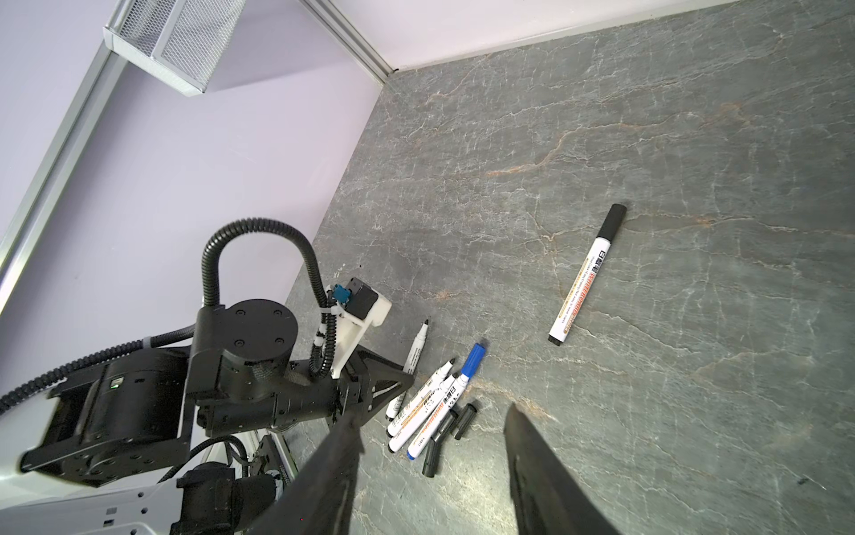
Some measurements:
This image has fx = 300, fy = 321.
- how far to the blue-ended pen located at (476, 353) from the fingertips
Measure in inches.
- 9.6 inches in a straight line.
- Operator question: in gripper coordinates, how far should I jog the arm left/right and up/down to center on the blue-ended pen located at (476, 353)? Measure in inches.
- Go 2.0 inches to the right and 5.8 inches down.
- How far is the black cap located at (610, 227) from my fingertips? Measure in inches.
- 10.3 inches in a straight line.
